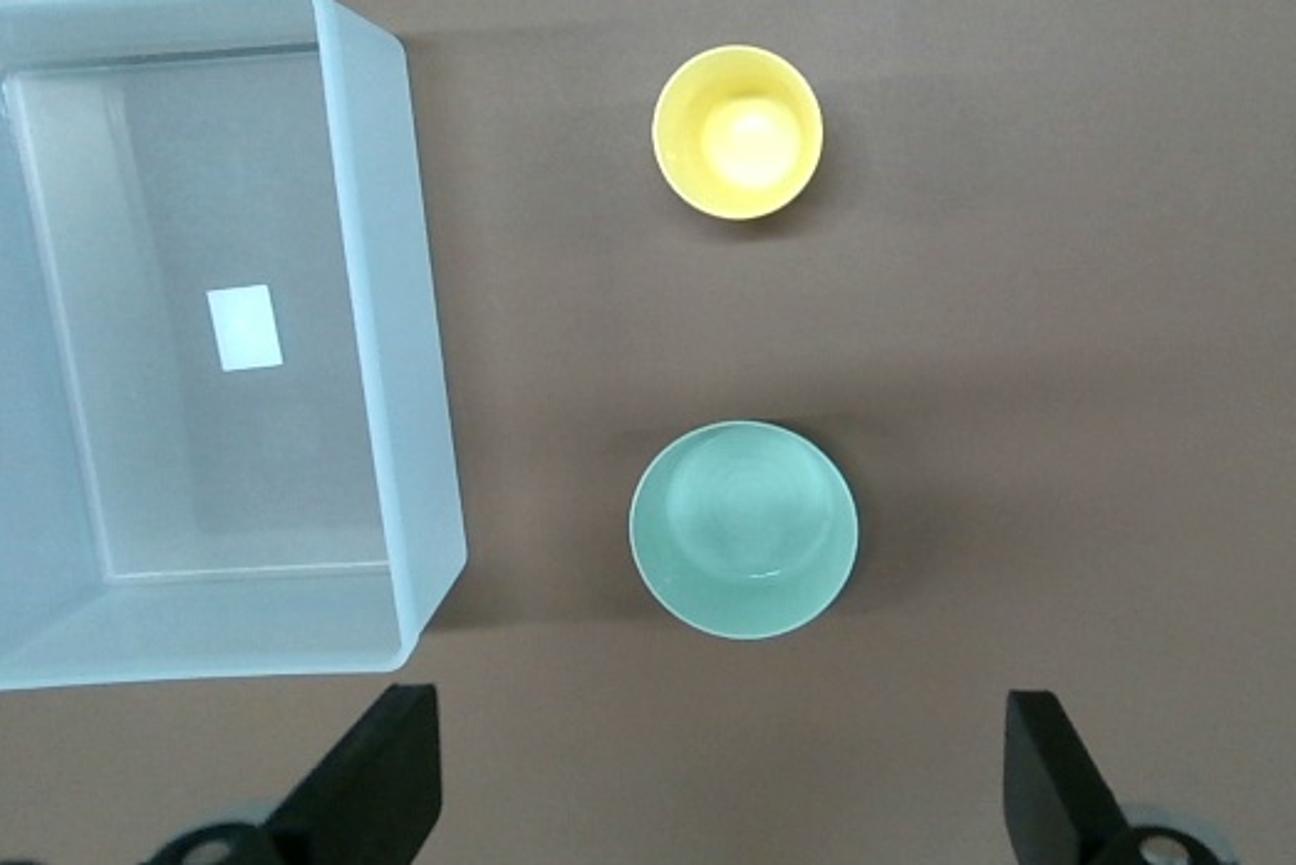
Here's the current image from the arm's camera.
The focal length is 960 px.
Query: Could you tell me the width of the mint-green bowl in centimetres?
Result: ~12.2 cm.
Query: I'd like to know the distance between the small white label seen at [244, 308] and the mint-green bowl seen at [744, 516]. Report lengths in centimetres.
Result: ~30.5 cm.
